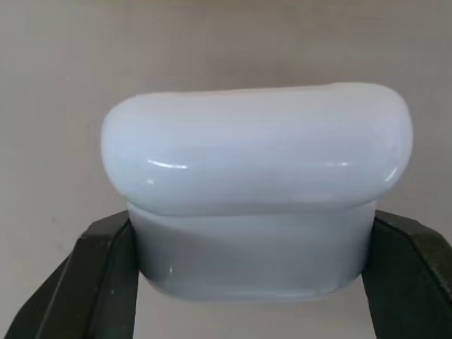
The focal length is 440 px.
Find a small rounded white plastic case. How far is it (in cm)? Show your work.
Pixel: (253, 188)
Endpoints: (129, 202), (391, 188)
Apparent size = √((391 - 129)² + (202 - 188)²) = 262 px
Real size ≈ 4.6 cm
Distance from the camera = focal length · real size / apparent size = 440 · 4.6 / 262 = 7.7 cm
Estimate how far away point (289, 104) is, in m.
0.073
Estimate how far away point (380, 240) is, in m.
0.083
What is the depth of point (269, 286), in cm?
8.8
